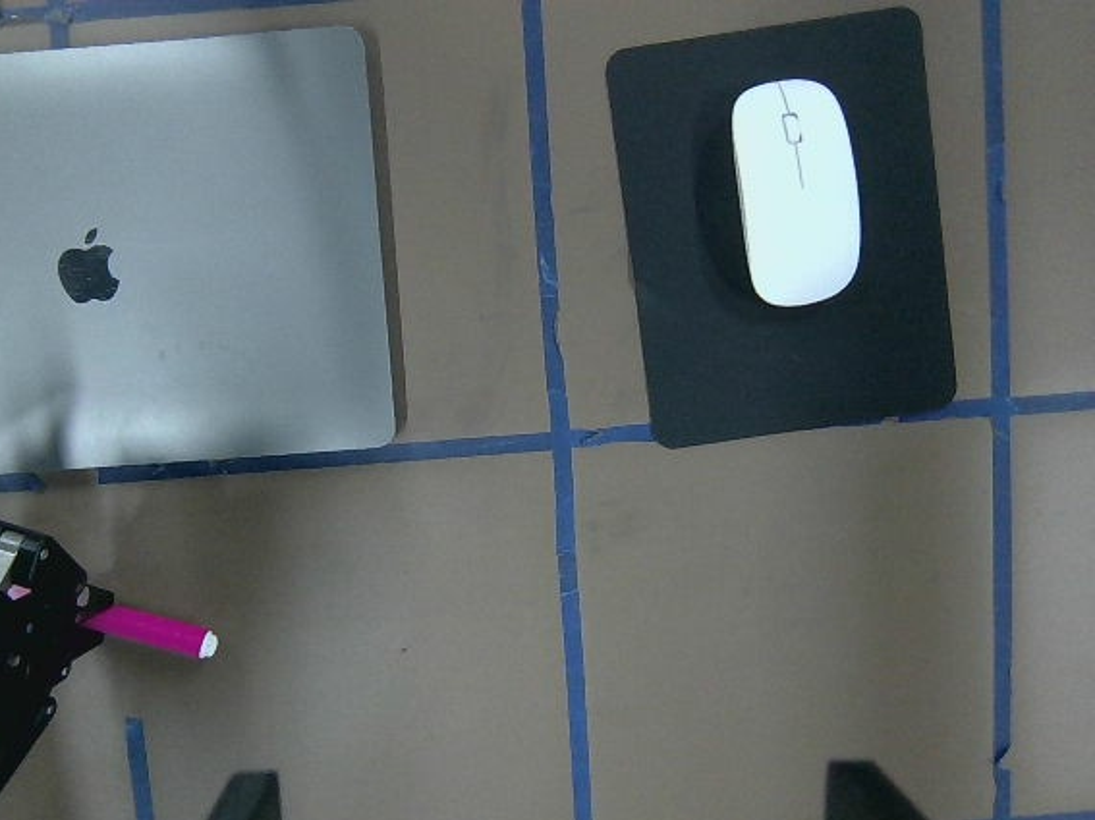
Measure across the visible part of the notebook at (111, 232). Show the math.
Real size ≈ 21.4 cm
Edge pixels: (98, 46), (129, 464)
Apparent size = √((129 − 98)² + (464 − 46)²) = 419 px
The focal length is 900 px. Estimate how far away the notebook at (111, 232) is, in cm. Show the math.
Distance from the camera = focal length × real size / apparent size = 900 × 21.4 / 419 = 46.0 cm
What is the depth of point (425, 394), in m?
0.481
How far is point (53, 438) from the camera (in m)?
0.477
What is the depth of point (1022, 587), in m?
0.495
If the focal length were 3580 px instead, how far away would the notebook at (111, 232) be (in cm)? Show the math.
Distance from the camera = focal length × real size / apparent size = 3580 × 21.4 / 419 = 182.8 cm
